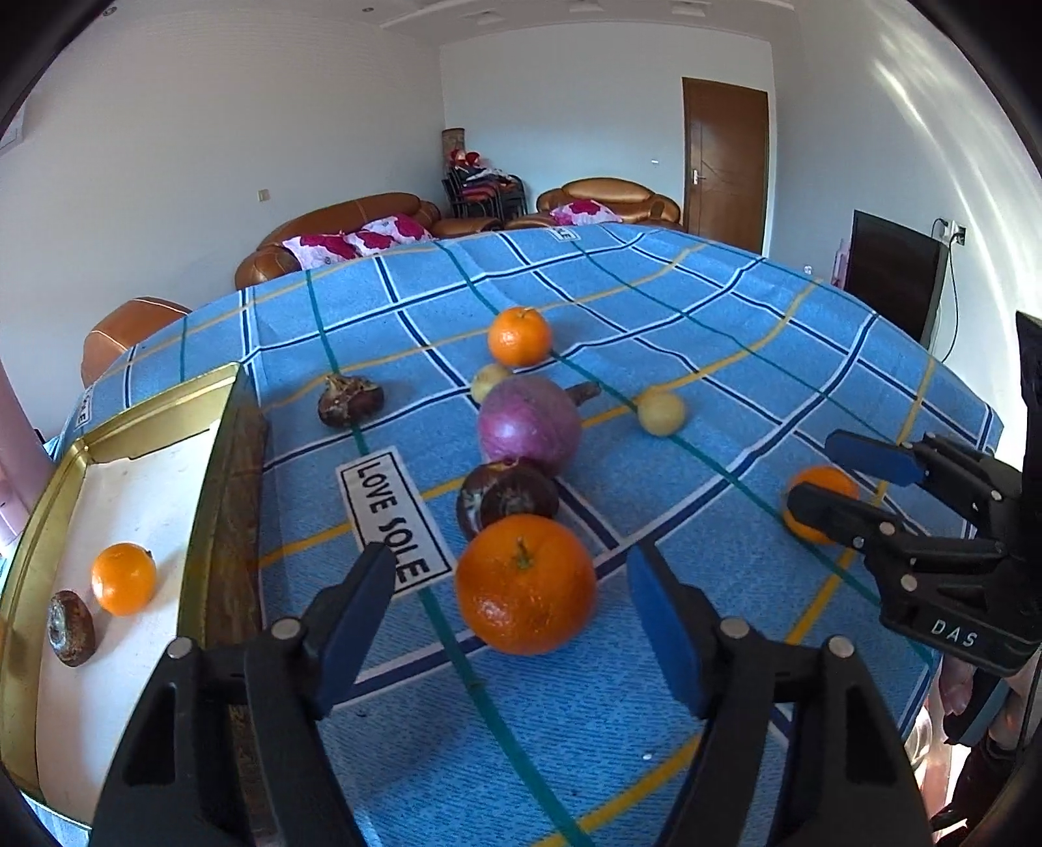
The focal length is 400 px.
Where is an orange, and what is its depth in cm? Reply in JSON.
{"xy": [526, 580], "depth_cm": 11.3}
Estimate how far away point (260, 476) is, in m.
0.207
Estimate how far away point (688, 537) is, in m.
0.161
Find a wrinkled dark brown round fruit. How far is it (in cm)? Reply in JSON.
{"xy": [512, 487], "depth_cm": 15.5}
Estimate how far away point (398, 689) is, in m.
0.118
